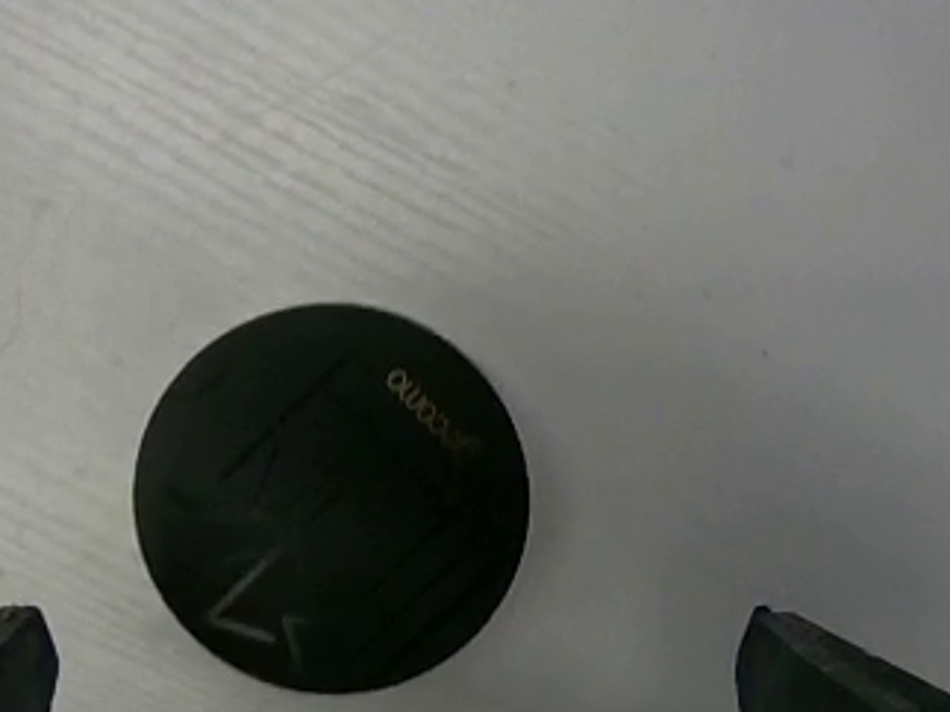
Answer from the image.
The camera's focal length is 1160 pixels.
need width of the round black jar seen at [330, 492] 6.1 centimetres.
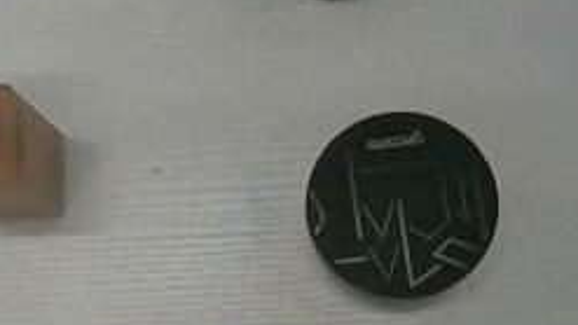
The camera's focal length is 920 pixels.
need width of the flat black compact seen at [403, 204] 6.1 centimetres.
